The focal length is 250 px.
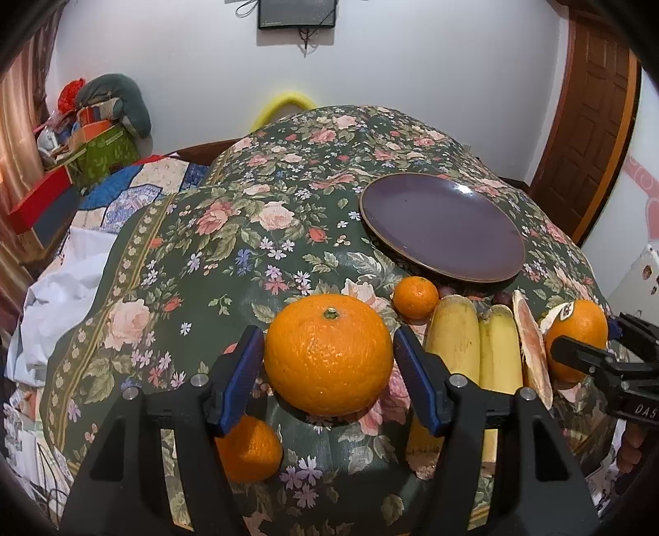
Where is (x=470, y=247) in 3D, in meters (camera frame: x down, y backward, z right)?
(-0.019, -0.236, 0.146)

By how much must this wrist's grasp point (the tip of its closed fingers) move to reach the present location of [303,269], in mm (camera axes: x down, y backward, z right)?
(-32, -70, -21)

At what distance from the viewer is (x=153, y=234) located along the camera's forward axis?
258mm

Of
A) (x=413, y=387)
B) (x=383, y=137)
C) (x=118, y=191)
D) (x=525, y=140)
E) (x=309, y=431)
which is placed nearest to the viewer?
(x=413, y=387)

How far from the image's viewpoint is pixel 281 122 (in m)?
0.586

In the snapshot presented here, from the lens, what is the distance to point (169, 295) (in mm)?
191

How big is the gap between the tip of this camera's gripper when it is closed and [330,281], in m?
0.066

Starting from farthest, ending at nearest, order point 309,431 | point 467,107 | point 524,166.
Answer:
point 524,166 → point 467,107 → point 309,431

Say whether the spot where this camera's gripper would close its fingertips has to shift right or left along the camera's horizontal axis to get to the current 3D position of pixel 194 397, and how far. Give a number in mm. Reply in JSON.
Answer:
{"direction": "left", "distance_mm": 41}

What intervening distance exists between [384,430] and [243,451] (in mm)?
75

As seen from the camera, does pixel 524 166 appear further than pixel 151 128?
Yes

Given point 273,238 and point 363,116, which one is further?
point 363,116

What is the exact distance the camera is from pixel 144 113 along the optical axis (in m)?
0.951

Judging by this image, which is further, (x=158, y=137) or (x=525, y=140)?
(x=525, y=140)

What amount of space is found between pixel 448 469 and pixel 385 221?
229 millimetres

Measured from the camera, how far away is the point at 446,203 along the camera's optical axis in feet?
0.956

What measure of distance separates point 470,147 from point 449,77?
58.3 cm

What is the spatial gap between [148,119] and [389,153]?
1428mm

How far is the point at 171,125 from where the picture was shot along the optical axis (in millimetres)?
1122

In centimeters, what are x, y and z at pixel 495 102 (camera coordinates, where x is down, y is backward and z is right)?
(-118.2, -125.1, 119.1)

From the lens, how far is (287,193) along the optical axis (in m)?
0.291

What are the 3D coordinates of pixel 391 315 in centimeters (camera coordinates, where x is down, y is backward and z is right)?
(3.5, -17.3, 4.3)

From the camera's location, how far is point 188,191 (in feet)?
1.026

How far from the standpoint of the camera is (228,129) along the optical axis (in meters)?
1.243

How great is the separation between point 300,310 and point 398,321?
0.284ft

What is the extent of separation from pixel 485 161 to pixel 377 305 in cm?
208.9

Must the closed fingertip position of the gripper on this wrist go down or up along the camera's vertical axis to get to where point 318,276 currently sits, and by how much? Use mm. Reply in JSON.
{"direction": "up", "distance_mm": 27}
